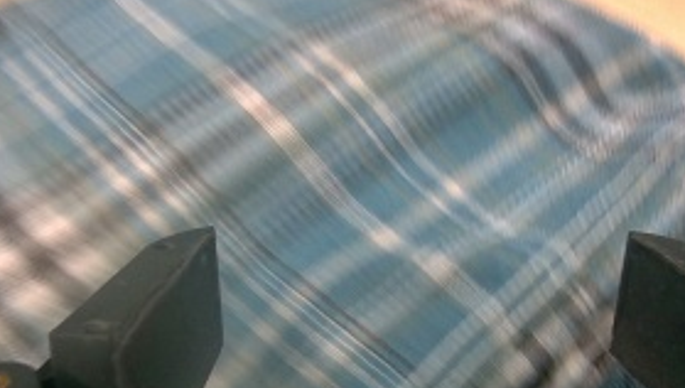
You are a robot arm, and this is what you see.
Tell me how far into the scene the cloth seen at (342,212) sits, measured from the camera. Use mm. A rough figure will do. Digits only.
126
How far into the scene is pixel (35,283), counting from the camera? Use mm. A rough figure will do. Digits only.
114
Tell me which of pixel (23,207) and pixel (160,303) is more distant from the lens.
pixel (23,207)
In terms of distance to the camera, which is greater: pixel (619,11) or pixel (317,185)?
pixel (619,11)
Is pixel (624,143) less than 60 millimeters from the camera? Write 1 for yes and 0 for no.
0
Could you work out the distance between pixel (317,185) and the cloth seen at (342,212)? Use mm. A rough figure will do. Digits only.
9
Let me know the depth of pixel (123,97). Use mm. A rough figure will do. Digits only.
134
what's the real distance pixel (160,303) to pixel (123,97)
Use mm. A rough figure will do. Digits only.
81
